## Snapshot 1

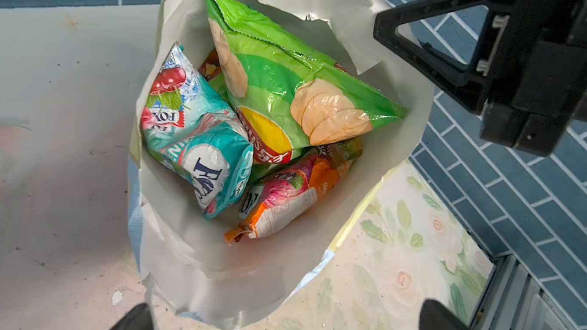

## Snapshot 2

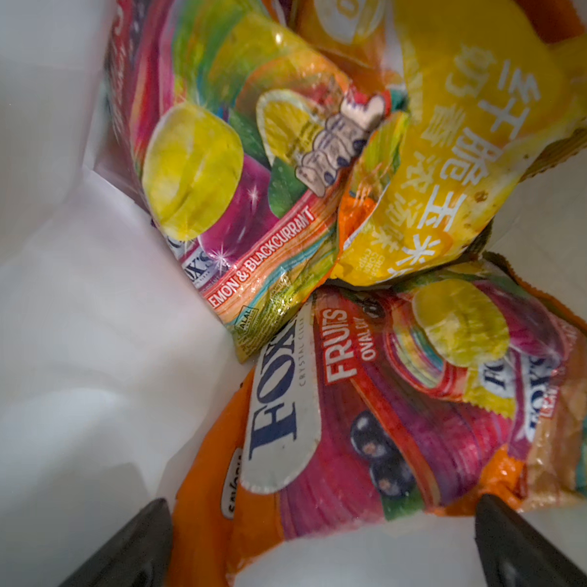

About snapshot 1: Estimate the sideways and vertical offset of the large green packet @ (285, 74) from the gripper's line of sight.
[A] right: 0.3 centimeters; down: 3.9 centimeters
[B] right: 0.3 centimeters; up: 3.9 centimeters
B

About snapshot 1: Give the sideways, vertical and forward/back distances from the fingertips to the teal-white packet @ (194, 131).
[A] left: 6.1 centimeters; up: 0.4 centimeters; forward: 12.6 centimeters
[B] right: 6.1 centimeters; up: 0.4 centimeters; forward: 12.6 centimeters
A

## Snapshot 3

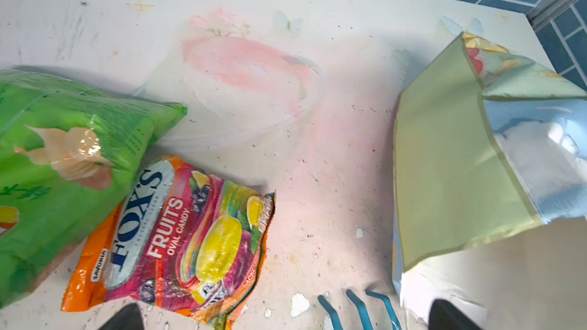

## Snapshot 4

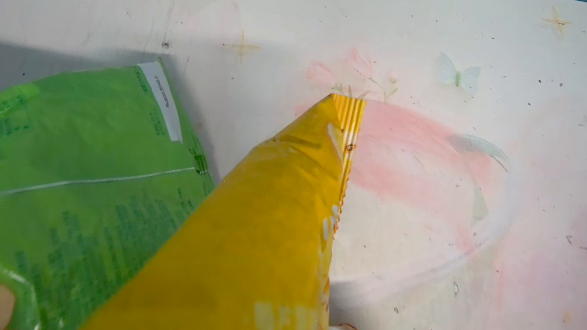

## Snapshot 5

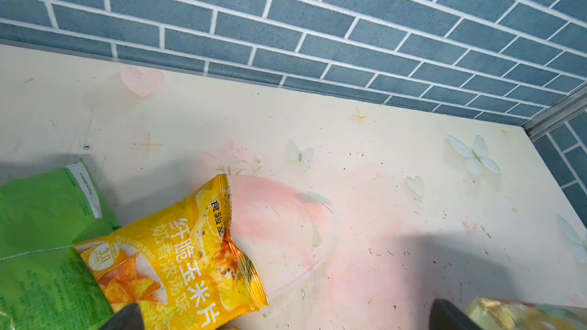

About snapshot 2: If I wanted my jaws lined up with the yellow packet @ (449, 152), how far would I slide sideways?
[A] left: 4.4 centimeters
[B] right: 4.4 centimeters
B

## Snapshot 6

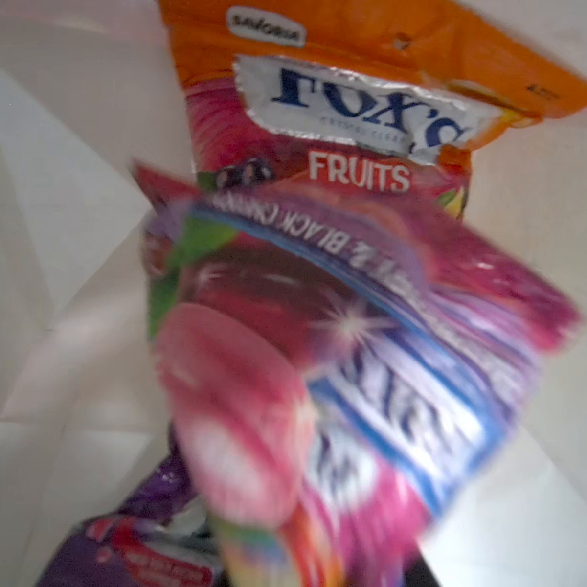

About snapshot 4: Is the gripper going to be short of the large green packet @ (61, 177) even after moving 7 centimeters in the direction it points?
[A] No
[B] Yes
A

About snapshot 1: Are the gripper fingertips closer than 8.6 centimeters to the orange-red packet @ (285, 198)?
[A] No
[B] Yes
A

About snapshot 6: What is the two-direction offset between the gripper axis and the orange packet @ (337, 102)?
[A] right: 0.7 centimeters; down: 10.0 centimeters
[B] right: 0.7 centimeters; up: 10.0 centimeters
B

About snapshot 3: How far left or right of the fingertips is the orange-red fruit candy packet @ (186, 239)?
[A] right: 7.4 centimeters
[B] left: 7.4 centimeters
B

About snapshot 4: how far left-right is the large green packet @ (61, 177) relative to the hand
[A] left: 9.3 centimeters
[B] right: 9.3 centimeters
A

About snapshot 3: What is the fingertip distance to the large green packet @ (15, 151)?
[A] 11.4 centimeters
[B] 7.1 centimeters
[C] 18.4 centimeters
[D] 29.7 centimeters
C

